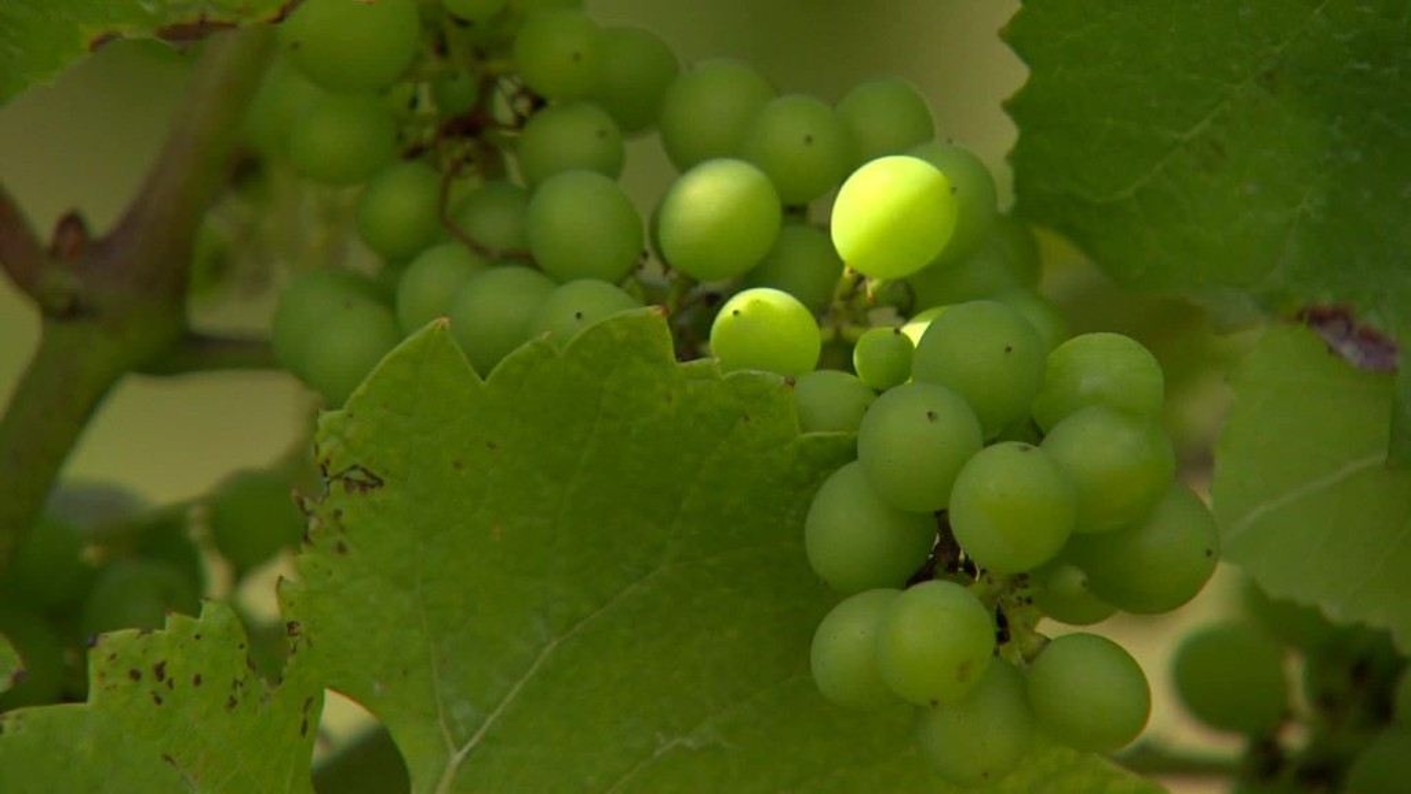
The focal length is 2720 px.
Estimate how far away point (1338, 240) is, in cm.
29.9
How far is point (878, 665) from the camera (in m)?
0.249
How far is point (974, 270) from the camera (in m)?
0.292
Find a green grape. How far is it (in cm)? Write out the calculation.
Pixel: (1154, 556)
Opposite edges: (1090, 585), (1216, 527)
Apparent size = √((1216 - 1090)² + (585 - 527)²) = 139 px
Physical size ≈ 1.3 cm
Depth = focal length · physical size / apparent size = 2720 · 1.3 / 139 = 25.4 cm
